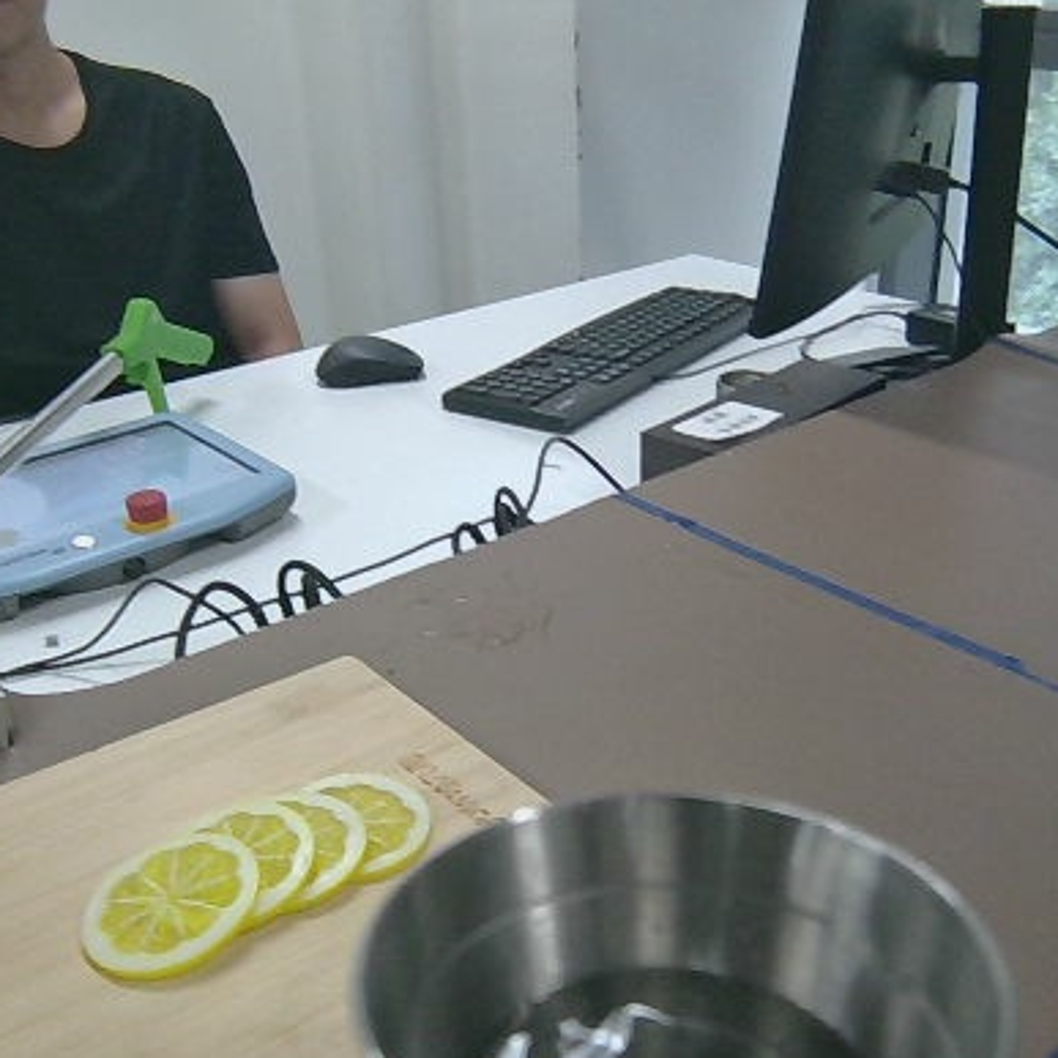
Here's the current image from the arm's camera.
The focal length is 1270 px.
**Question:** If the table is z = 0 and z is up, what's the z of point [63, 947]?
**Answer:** about 15 mm

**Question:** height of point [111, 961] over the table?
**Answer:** about 19 mm

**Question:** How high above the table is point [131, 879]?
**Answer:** about 22 mm

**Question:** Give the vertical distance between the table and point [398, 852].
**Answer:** about 20 mm

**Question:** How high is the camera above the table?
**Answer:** about 302 mm

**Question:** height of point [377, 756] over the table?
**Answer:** about 15 mm

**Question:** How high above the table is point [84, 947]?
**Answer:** about 18 mm

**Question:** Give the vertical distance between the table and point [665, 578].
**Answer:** about 0 mm

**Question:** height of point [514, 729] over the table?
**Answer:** about 0 mm

